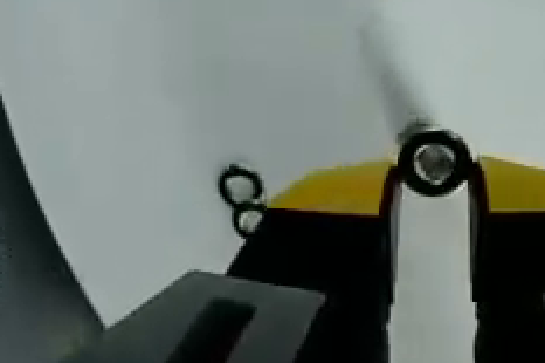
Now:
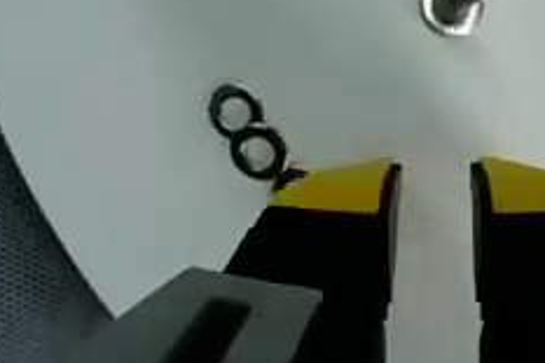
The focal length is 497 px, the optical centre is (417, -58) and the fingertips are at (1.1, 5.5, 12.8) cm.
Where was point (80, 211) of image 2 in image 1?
[87, 231]
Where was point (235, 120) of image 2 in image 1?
[239, 194]
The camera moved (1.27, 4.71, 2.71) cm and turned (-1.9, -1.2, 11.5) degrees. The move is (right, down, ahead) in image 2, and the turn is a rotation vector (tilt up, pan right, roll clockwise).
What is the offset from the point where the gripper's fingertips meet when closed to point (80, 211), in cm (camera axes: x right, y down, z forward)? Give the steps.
Same point in image 1: (87, 231)
Lens distortion: too large to triangulate
Estimated depth ≈ 13.4 cm
Right of the camera ≈ -12.8 cm
Down from the camera ≈ 10.2 cm
Offset = (right, down, depth) - fingertips = (-12.8, 10.2, 13.4) - (1.1, 5.5, 12.8) = (-13.9, 4.7, 0.6) cm
Between the fingers? no
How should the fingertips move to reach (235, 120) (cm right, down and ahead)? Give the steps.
Same point in image 1: (239, 194)
Lens distortion: too large to triangulate
Estimated depth ≈ 14.5 cm
Right of the camera ≈ -5.9 cm
Down from the camera ≈ 5.7 cm
Offset = (right, down, depth) - fingertips = (-5.9, 5.7, 14.5) - (1.1, 5.5, 12.8) = (-7.0, 0.2, 1.7) cm
Between the fingers? no
